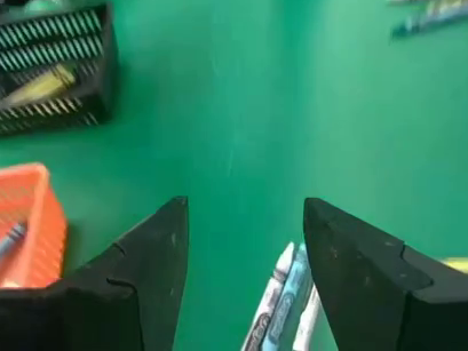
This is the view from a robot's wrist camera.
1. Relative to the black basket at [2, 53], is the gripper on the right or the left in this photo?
right
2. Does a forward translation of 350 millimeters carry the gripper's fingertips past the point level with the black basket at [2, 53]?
yes
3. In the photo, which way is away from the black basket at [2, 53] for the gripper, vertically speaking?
down
